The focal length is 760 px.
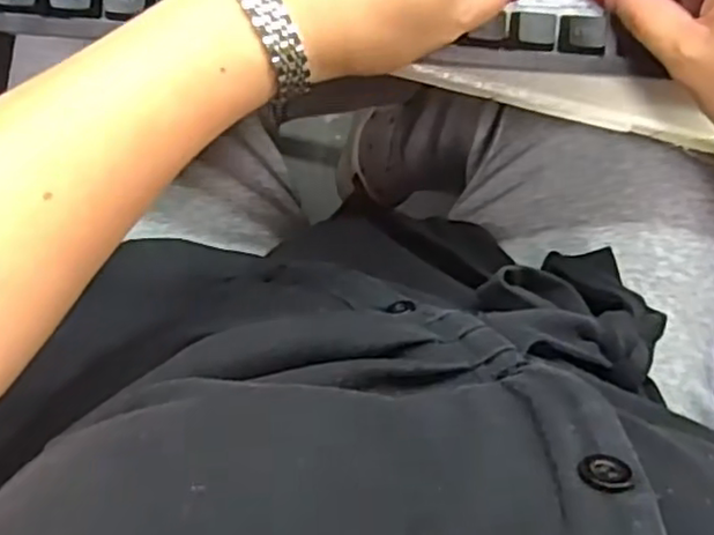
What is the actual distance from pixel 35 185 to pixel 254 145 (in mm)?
285

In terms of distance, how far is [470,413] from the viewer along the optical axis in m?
0.207

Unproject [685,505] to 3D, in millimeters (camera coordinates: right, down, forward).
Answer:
(80, 57, 192)

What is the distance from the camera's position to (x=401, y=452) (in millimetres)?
191

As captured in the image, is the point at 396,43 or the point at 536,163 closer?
the point at 396,43

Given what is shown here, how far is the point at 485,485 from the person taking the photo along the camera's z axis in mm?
180

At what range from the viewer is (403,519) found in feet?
0.567

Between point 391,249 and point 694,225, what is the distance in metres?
0.182

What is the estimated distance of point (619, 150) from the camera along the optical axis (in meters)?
0.444

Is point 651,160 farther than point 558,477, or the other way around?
point 651,160

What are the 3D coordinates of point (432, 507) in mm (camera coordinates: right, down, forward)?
(17, 52, 175)

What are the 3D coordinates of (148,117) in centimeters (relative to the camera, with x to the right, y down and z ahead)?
(-6.9, -5.0, 25.0)

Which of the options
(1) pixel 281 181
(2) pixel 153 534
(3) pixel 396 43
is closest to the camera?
(2) pixel 153 534

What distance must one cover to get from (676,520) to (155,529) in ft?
0.389

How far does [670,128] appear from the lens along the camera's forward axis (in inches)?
15.02

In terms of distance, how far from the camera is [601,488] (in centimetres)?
18.0

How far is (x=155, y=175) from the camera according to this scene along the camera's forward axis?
0.264 m

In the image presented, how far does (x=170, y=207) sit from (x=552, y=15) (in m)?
0.251

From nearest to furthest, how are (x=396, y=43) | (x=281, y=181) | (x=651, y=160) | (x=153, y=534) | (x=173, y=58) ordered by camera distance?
1. (x=153, y=534)
2. (x=173, y=58)
3. (x=396, y=43)
4. (x=651, y=160)
5. (x=281, y=181)

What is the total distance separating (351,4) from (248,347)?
0.128 m

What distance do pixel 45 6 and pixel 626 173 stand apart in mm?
323

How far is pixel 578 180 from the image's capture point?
45.4 centimetres

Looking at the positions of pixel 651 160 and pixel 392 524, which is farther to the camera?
pixel 651 160
